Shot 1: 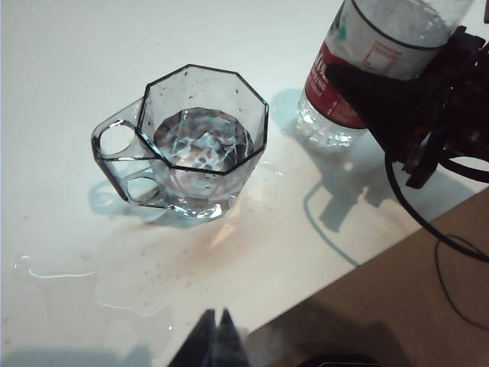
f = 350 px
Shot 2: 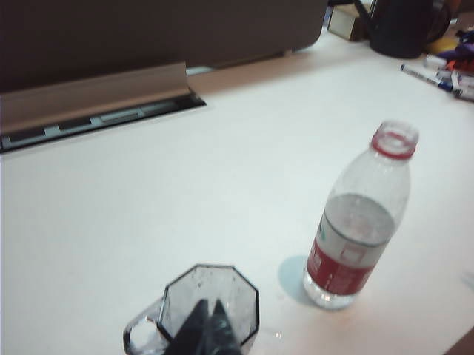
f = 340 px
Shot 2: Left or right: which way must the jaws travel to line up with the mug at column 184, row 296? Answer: Left
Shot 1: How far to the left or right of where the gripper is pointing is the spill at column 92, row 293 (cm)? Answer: Left by 10.7 cm
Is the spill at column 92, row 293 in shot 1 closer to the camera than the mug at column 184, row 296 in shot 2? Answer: Yes
